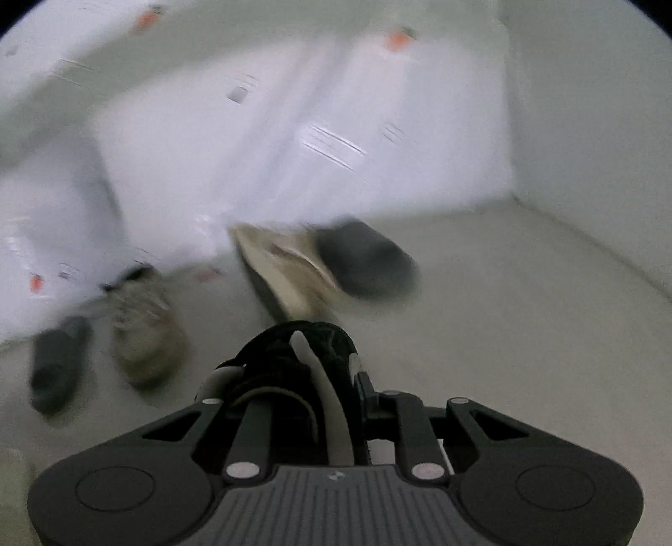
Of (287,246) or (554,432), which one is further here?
(287,246)

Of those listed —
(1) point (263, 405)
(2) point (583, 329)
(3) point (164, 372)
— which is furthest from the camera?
(3) point (164, 372)

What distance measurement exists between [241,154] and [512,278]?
490 millimetres

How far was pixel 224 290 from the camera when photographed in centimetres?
50.4

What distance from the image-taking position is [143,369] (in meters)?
0.339

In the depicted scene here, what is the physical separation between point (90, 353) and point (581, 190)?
0.949 m

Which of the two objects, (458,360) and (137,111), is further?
(137,111)

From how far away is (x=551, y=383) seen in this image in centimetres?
25.5

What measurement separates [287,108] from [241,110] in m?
0.081

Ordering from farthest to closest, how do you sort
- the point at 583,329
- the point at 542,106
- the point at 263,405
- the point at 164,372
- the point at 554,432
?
the point at 542,106, the point at 164,372, the point at 583,329, the point at 554,432, the point at 263,405

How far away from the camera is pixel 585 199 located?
0.439 metres

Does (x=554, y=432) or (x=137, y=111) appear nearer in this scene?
(x=554, y=432)

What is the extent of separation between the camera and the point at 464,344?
32.3cm

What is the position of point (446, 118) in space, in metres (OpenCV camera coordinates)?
(0.215, -0.380, 0.542)

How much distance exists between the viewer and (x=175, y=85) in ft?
1.267

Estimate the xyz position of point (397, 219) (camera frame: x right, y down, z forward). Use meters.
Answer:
(0.114, -0.173, 0.628)

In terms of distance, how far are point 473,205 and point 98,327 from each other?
2.763 feet

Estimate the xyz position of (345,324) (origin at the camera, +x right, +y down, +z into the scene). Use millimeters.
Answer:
(3, 27, 385)

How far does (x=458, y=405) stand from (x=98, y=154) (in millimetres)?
652

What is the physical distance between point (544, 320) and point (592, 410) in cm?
13.7

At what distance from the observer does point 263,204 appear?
0.555 m

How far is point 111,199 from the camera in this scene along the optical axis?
0.452 metres

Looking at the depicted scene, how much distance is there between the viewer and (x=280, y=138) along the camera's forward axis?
496 millimetres
